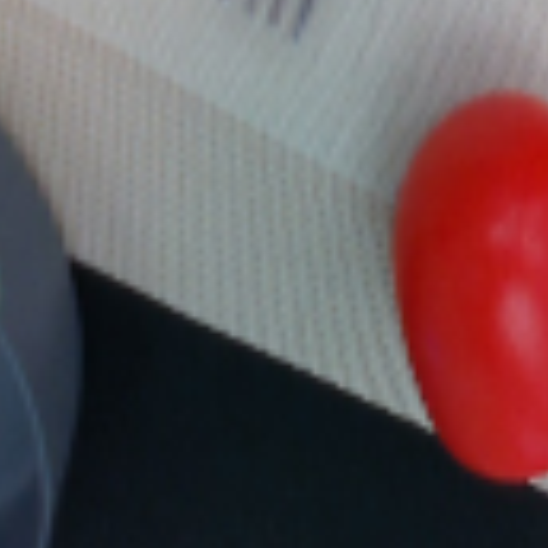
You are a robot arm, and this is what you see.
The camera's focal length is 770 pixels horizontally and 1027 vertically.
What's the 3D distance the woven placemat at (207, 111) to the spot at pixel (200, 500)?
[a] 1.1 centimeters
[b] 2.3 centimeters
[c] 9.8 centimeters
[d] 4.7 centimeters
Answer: c
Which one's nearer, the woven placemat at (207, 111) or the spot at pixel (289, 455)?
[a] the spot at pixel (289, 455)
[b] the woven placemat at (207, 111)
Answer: b
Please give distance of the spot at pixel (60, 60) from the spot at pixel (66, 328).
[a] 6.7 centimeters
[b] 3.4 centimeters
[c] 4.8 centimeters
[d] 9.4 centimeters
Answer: c
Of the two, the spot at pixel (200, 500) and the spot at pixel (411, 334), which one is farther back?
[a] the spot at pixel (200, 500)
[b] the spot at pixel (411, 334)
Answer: a
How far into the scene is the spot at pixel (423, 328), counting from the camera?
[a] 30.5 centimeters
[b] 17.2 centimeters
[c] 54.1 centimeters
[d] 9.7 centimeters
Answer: b
